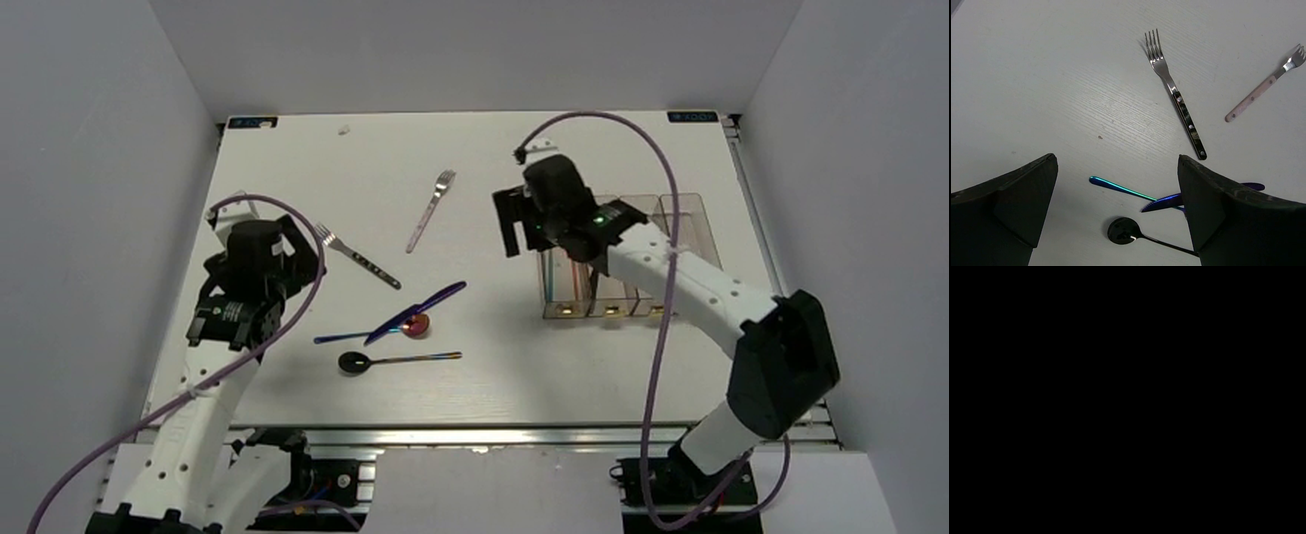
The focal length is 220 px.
What forward distance along the tool axis separates the fingertips from the black spoon seen at <1121, 230>, in inches? 0.3 inches
How far does the camera sit from the dark fork seen at <1176, 94>, in inches? 13.2 inches
Does the dark fork seen at <1176, 94> appear on the left or right relative to the tool tip? right
